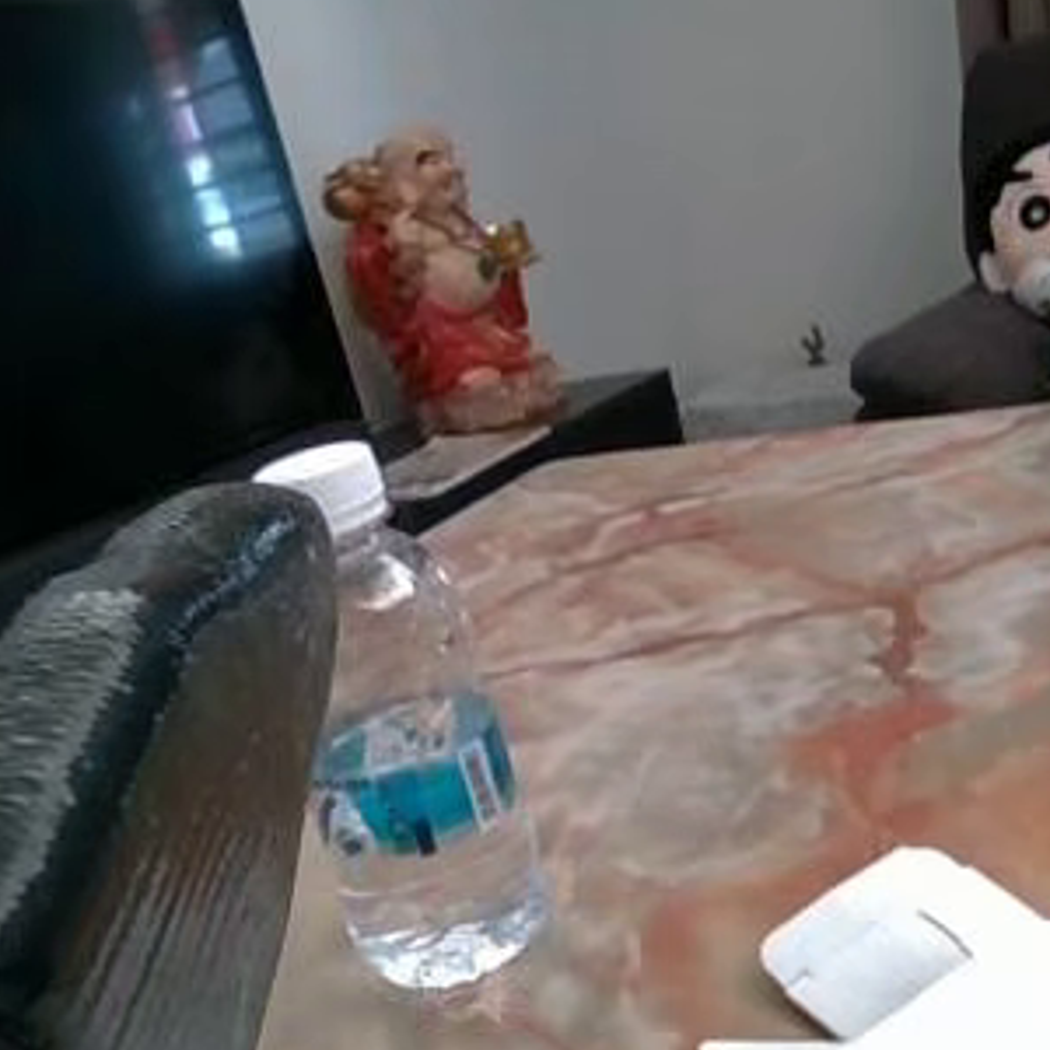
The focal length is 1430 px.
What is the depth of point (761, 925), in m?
0.347
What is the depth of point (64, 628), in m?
0.069
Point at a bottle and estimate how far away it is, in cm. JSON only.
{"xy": [425, 827], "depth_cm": 33.3}
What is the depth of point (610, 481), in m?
0.830
